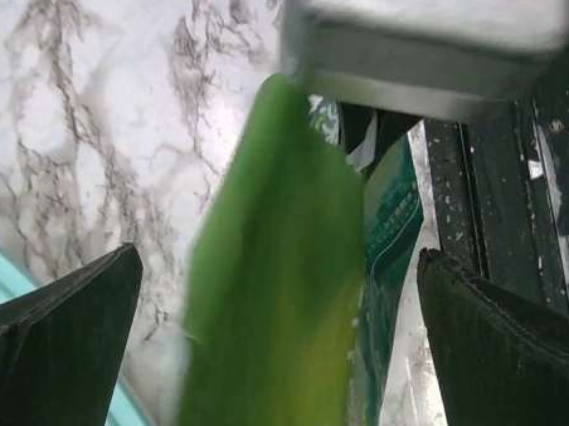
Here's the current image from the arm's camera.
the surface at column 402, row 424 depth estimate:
15.0 inches
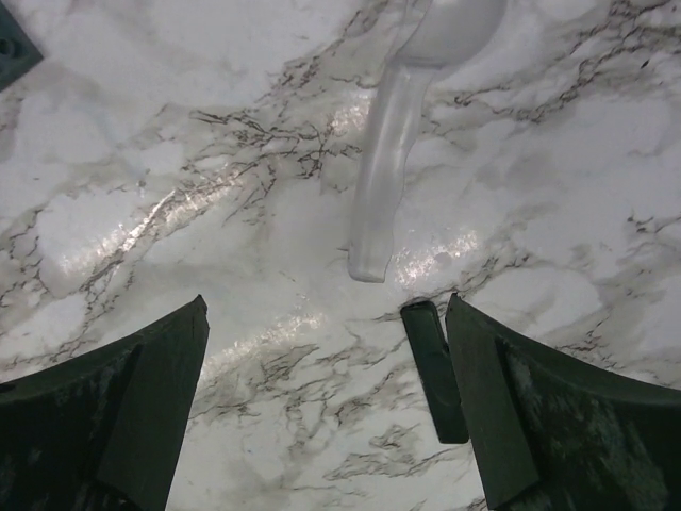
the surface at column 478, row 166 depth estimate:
9.4 inches
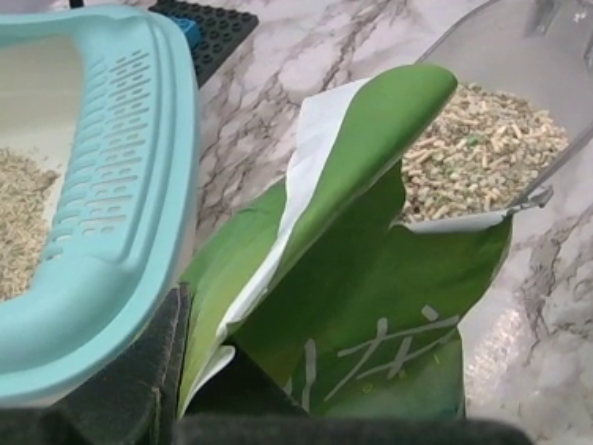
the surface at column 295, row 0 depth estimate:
24.1 inches
